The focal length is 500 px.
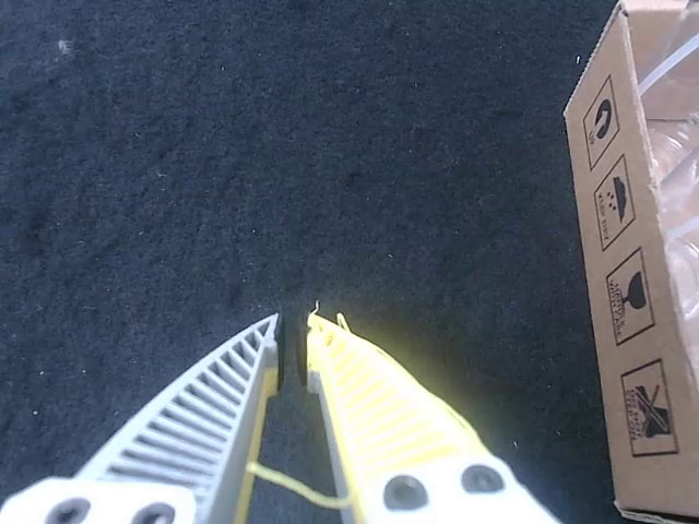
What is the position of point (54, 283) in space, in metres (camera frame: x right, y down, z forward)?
(-0.107, 0.011, 0.187)

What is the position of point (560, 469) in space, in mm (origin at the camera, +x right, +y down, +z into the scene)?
(68, 66, 152)

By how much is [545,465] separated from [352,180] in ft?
0.398

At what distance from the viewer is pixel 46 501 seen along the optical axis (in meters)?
0.069

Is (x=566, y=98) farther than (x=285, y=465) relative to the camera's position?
Yes

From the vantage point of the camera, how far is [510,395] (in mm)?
162

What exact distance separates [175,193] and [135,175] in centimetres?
2.0

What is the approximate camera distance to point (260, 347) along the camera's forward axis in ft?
0.384

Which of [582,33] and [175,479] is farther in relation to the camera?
[582,33]

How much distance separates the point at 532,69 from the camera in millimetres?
222

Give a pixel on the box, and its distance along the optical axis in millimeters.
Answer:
[634,284], 143 millimeters

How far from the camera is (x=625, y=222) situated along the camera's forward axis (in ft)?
0.495

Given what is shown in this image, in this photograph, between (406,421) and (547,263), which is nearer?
(406,421)

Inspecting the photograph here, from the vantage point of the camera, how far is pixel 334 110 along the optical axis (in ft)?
0.714

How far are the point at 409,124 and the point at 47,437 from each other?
17.8 cm

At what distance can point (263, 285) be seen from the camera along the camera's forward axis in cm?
18.3

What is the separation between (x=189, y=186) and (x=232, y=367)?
0.368ft

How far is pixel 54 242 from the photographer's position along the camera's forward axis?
19.5 cm
